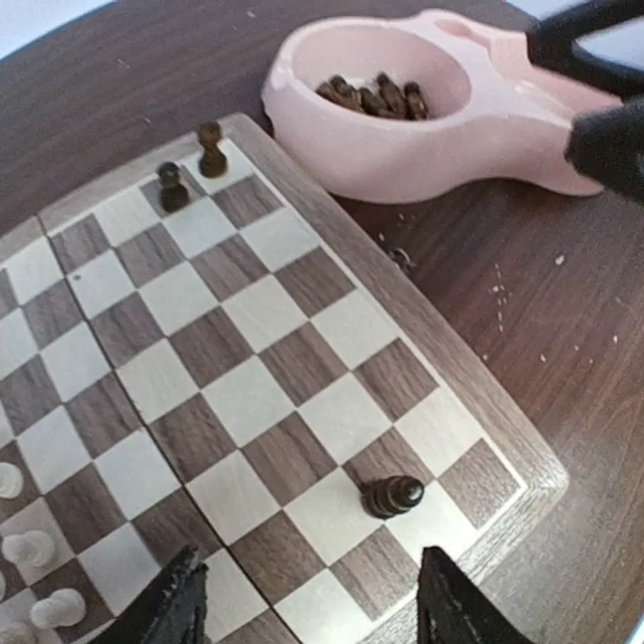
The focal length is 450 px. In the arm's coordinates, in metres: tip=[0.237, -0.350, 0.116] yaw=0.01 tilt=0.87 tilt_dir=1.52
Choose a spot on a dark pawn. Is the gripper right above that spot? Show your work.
Dark pawn: pixel (391, 497)
Where the gripper would land: (299, 554)
Offset right in the picture ≈ 0.030 m
Offset up in the picture ≈ 0.021 m
Picture right, in the arm's axes = (cos(yaw), sin(yaw)) = (cos(0.01), sin(0.01)) = (1.000, 0.010)
Picture up, in the arm's axes = (-sin(yaw), cos(yaw)) = (-0.010, 1.000)
Move = offset right * picture right + offset up * picture up = 0.030 * (1.000, 0.010) + 0.021 * (-0.010, 1.000) = (0.030, 0.021) m
Goal = tip + move = (0.237, -0.350) + (0.030, 0.021) = (0.267, -0.329) m
Length of the move = sqrt(0.030^2 + 0.021^2) = 0.037 m
Lined up (within 0.02 m)? 0.037 >= 0.02, so no
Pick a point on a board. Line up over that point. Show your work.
Board: pixel (199, 374)
Where the gripper would land: (299, 554)
Offset right in the picture ≈ -0.044 m
Offset up in the picture ≈ 0.075 m
Picture right, in the arm's axes = (cos(yaw), sin(yaw)) = (cos(0.01), sin(0.01)) = (1.000, 0.010)
Picture up, in the arm's axes = (-sin(yaw), cos(yaw)) = (-0.010, 1.000)
Move = offset right * picture right + offset up * picture up = -0.044 * (1.000, 0.010) + 0.075 * (-0.010, 1.000) = (-0.045, 0.075) m
Goal = tip + move = (0.237, -0.350) + (-0.045, 0.075) = (0.192, -0.275) m
Length of the move = sqrt((-0.045)^2 + 0.075^2) = 0.087 m
Lined up to begin with (within 0.02 m)? 0.087 >= 0.02, so no
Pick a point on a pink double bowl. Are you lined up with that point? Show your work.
Pink double bowl: pixel (503, 113)
Where the gripper would land: (299, 554)
Offset right in the picture ≈ 0.125 m
Offset up in the picture ≈ 0.243 m
Picture right, in the arm's axes = (cos(yaw), sin(yaw)) = (cos(0.01), sin(0.01)) = (1.000, 0.010)
Picture up, in the arm's axes = (-sin(yaw), cos(yaw)) = (-0.010, 1.000)
Move = offset right * picture right + offset up * picture up = 0.125 * (1.000, 0.010) + 0.243 * (-0.010, 1.000) = (0.123, 0.244) m
Goal = tip + move = (0.237, -0.350) + (0.123, 0.244) = (0.360, -0.106) m
Length of the move = sqrt(0.123^2 + 0.244^2) = 0.273 m
Lined up (within 0.02 m)? 0.273 >= 0.02, so no
